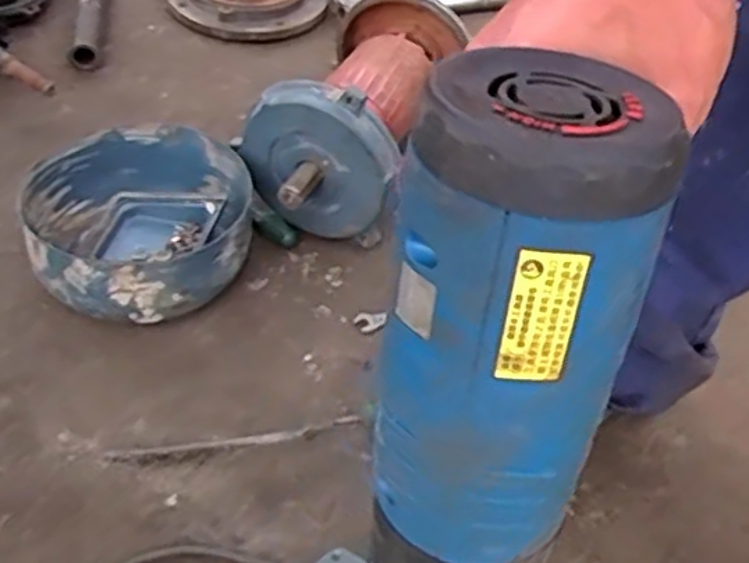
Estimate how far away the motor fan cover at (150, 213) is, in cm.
88.7
